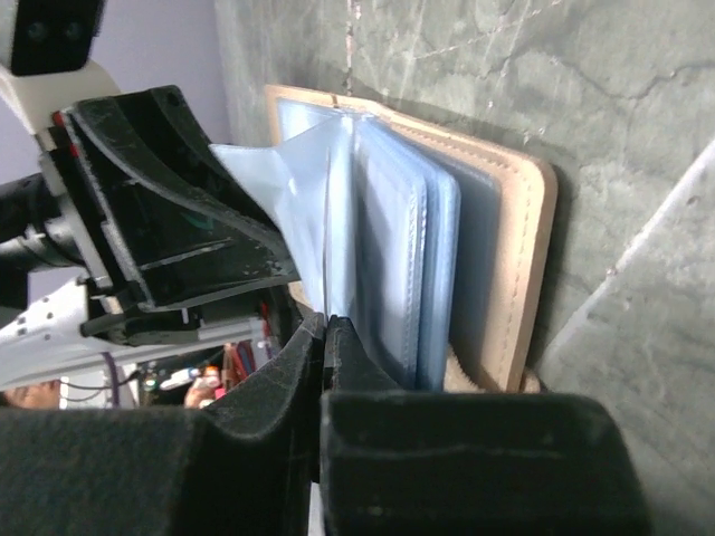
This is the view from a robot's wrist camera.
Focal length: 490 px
Depth estimate for the point at (288, 35), please.
Answer:
Approx. 244 mm.
is the point at (87, 166) more distant from the lens than the point at (478, 77)
Answer:
Yes.
Figure out whether the point at (53, 346) or the point at (110, 202) is nearer the camera.
Answer:
The point at (110, 202).
Between the point at (132, 58) and the point at (169, 278), what's closest to the camera?
Answer:
The point at (169, 278).
The point at (87, 166) from the point at (169, 278), distance?
Answer:
Approx. 61 mm.
The point at (288, 35) to the point at (132, 58), how far?
Answer:
Approx. 435 mm.
